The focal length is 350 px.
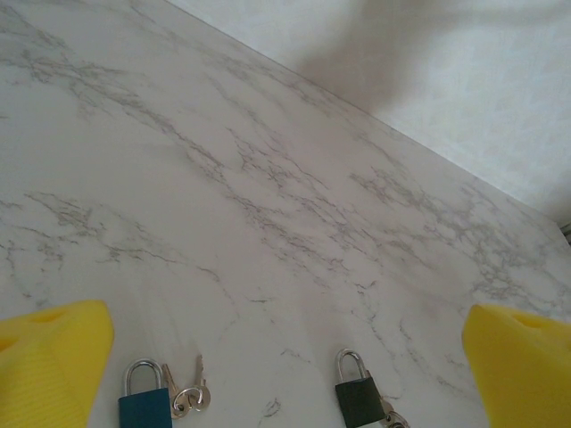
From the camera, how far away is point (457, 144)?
1.915ft

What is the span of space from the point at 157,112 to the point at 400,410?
1.052ft

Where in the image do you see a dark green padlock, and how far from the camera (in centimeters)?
(359, 399), 23.9 centimeters

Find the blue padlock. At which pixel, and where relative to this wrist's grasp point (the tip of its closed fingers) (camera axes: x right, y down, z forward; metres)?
[145, 408], offset (-0.071, 0.070, 0.081)

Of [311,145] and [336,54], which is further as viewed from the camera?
[336,54]

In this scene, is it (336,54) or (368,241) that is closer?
(368,241)

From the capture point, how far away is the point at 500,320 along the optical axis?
80 mm

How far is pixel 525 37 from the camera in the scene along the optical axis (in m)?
0.448

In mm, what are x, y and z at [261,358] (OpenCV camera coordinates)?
(-15, 98, 234)

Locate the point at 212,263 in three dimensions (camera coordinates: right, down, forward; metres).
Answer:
(-0.052, 0.037, 0.256)

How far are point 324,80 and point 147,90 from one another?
0.894ft

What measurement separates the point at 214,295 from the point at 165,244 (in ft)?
0.163

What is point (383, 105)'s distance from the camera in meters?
0.535

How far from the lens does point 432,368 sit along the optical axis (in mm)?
308

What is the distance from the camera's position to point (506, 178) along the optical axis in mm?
639

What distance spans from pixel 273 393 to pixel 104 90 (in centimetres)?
27.7

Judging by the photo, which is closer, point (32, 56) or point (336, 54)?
point (32, 56)

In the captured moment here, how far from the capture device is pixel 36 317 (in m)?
0.080

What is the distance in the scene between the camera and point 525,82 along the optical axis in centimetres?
49.4
